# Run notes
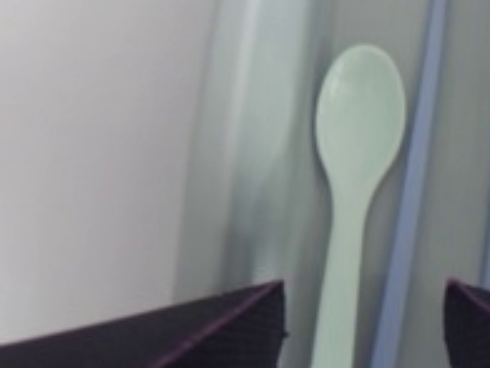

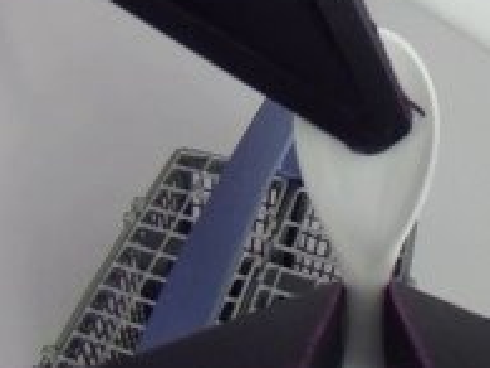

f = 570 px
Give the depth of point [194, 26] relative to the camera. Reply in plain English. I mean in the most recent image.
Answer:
The camera sees point [194, 26] at a depth of 91 millimetres.
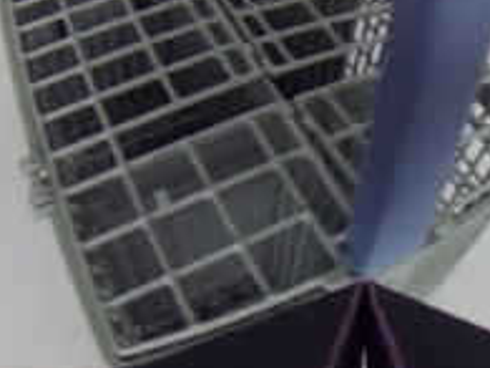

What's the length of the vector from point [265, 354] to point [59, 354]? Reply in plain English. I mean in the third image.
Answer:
A straight line from point [265, 354] to point [59, 354] would be 206 millimetres long.
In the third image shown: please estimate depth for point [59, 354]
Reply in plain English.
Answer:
The camera depth at point [59, 354] is 246 millimetres.
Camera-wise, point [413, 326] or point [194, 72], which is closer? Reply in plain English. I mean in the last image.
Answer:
In the depth comparison of point [413, 326] and point [194, 72], the closer one is point [413, 326].
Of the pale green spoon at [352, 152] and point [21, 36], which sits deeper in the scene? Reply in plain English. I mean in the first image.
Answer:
Looking at the pale green spoon at [352, 152] and point [21, 36], the one further back is point [21, 36].
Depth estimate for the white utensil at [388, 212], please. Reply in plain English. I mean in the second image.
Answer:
In camera coordinates, the white utensil at [388, 212] has a depth of 104 millimetres.
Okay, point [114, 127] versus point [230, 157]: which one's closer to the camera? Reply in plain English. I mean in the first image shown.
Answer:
Weighing point [114, 127] against point [230, 157] for camera distance, the nearer is point [230, 157].
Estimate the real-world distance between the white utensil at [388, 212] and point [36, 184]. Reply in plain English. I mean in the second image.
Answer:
Point [36, 184] lies at a distance from the white utensil at [388, 212] of about 430 millimetres.
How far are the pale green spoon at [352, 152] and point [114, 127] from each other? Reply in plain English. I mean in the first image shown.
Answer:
The real-world distance between the pale green spoon at [352, 152] and point [114, 127] is approximately 75 millimetres.
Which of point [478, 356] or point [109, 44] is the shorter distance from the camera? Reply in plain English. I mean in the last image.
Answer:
Between point [478, 356] and point [109, 44], the one that comes first in depth is point [478, 356].
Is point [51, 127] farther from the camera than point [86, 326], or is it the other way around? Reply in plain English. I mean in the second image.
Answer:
For point [51, 127] versus point [86, 326], the deeper object is point [51, 127].
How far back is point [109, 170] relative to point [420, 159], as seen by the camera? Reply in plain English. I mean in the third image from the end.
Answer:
Measured from the camera, point [109, 170] sits behind point [420, 159] by 24 millimetres.
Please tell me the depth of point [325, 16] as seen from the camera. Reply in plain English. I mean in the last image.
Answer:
The estimated depth of point [325, 16] from the camera is 210 millimetres.
